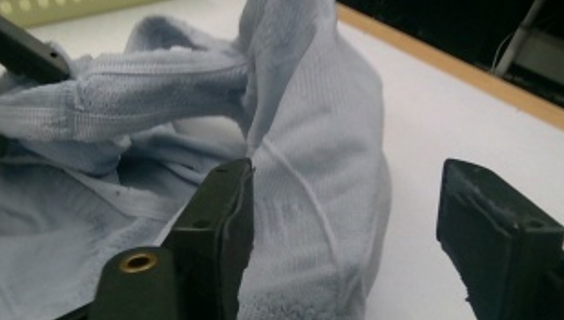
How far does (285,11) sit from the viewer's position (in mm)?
171

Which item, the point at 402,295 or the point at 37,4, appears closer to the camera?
the point at 402,295

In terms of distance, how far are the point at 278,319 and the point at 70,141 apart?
0.530 ft

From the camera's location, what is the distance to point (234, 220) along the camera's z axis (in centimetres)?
7.7

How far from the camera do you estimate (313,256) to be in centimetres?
10.9

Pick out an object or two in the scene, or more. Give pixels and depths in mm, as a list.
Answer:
- cloth (311, 127): 144 mm

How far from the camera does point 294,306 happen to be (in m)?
0.097

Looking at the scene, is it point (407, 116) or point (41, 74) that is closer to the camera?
point (41, 74)

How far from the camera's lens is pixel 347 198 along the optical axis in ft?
0.409

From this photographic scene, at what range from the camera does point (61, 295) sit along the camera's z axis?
0.632 feet

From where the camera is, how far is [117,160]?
23.3 centimetres

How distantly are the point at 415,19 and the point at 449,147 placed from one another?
1.819 meters

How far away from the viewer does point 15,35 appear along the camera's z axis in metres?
0.217

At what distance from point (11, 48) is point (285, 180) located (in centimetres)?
17.8

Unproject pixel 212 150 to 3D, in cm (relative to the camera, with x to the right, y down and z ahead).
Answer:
(-4.2, -0.6, 25.2)

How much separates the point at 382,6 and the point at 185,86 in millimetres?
1904

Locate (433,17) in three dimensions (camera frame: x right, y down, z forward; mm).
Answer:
(733, -687, 1861)

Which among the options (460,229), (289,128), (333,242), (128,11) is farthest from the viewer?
(128,11)
